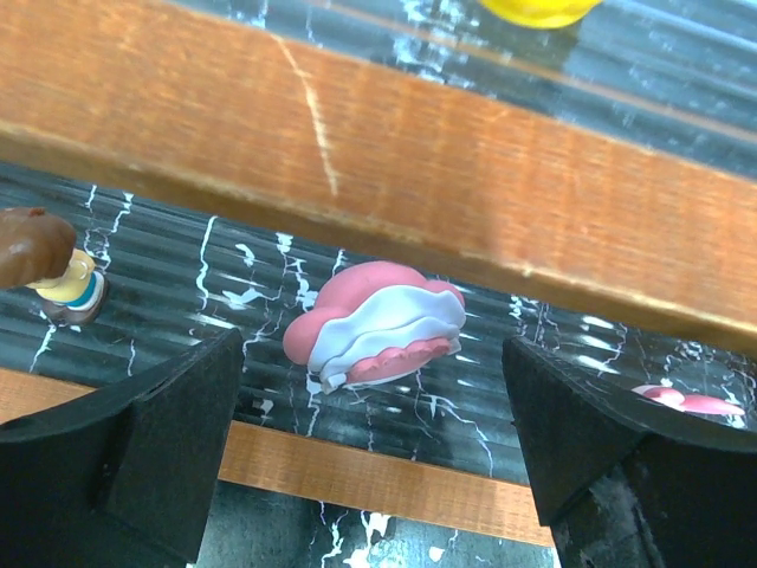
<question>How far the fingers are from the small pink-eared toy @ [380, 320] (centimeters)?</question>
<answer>1.9 centimetres</answer>
